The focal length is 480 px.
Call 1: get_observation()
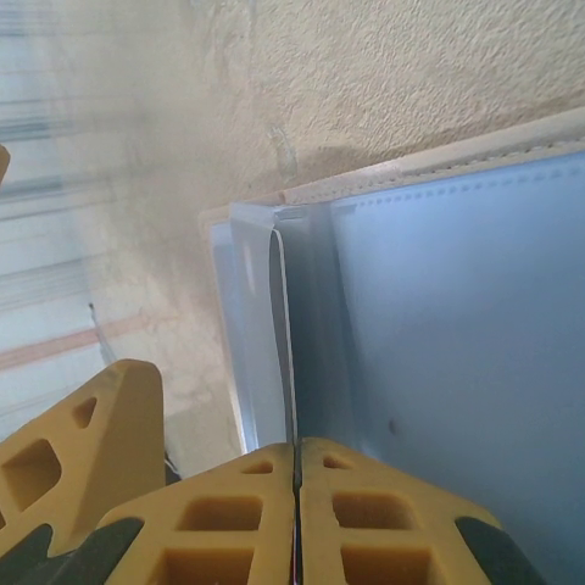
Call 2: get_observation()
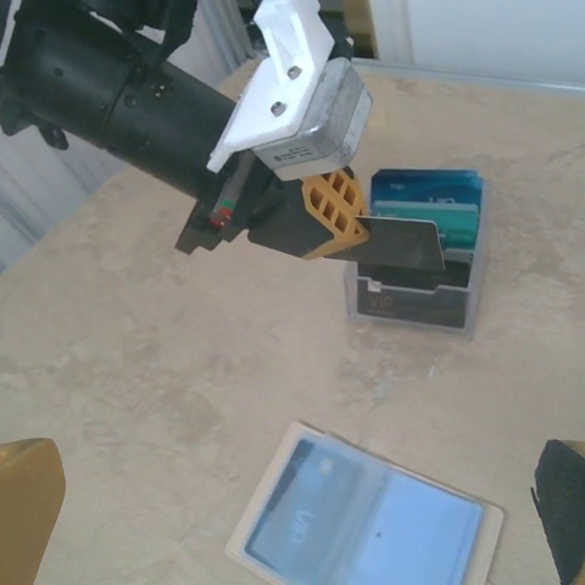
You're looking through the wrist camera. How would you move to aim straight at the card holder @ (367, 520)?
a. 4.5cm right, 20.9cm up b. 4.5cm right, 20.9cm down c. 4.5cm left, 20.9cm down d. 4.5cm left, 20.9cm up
b. 4.5cm right, 20.9cm down
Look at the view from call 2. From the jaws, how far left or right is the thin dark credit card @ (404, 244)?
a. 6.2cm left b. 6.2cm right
b. 6.2cm right
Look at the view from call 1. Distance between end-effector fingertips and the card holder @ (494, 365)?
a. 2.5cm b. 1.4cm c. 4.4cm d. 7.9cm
c. 4.4cm
